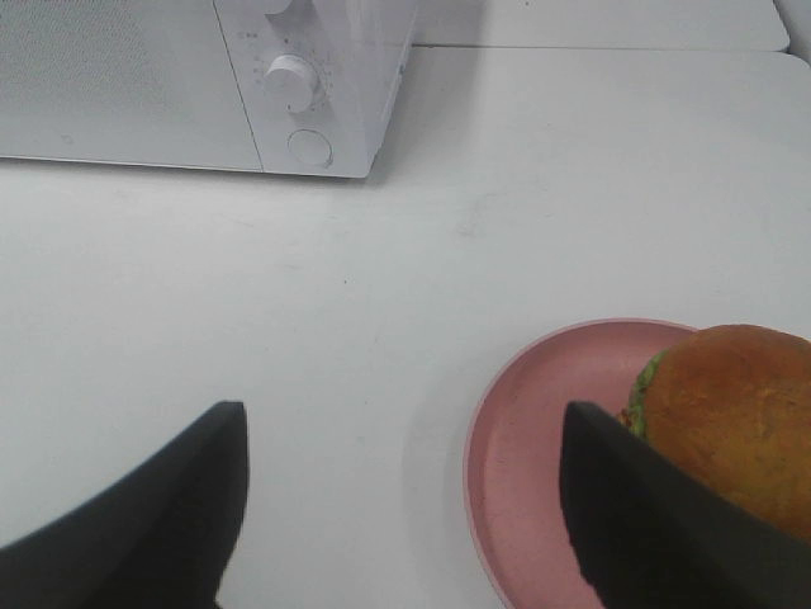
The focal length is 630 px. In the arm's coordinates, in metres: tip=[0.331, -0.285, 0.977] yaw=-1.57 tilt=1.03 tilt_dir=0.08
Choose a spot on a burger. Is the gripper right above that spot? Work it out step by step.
Burger: pixel (735, 419)
Spot straight below the gripper: below the picture
Offset right in the picture ≈ 0.128 m
Offset up in the picture ≈ 0.072 m
Picture right, in the arm's axes = (cos(yaw), sin(yaw)) = (cos(-1.57), sin(-1.57)) = (0.001, -1.000)
Picture up, in the arm's axes = (-sin(yaw), cos(yaw)) = (1.000, 0.001)
Move = offset right × picture right + offset up × picture up = 0.128 × (0.001, -1.000) + 0.072 × (1.000, 0.001) = (0.072, -0.128) m
Goal = tip + move = (0.331, -0.285) + (0.072, -0.128) = (0.403, -0.413) m
Length of the move = √(0.072² + (-0.128)²) = 0.147 m
Lined up (within 0.02 m)? 0.147 ≥ 0.02, so no
